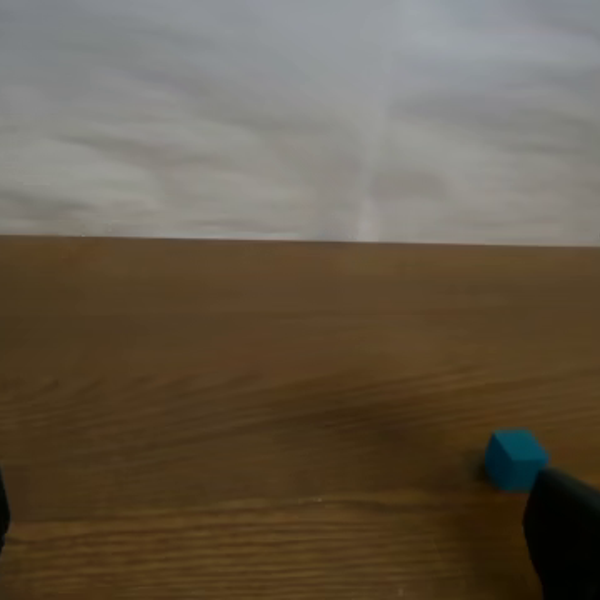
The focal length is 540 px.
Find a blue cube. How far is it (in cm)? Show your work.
Position in the image: (514, 459)
Edge pixels: (515, 430), (515, 492)
Size in the image = 492 - 430 = 62 px
Real size ≈ 3.8 cm
Distance from the camera = focal length * real size / size in the image = 540 * 3.8 / 62 = 33.1 cm
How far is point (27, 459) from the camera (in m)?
0.33
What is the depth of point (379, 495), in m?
0.33
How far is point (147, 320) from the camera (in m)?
0.48
